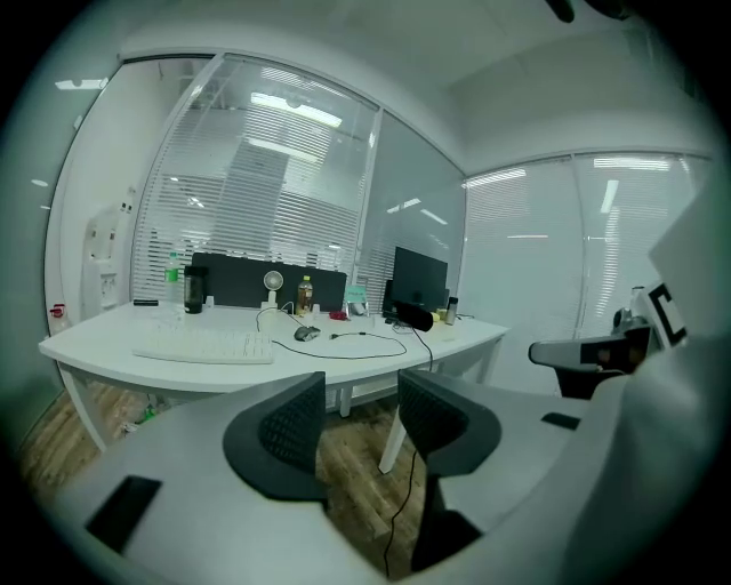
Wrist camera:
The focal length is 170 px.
Of the point at 234,225 and the point at 475,183, the one with the larger depth is the point at 475,183.
Of the point at 260,146 and the point at 504,253, the one with the larger depth is the point at 504,253.
Of the point at 433,336 and the point at 486,165, the one with the larger depth is the point at 486,165.
In camera coordinates, the point at 280,333 has a depth of 0.576 m.
The point at 504,253 and the point at 486,165 are 1.058 m apart.
In the real scene, the point at 433,336 and the point at 475,183 are separated by 1.891 m, point to point.
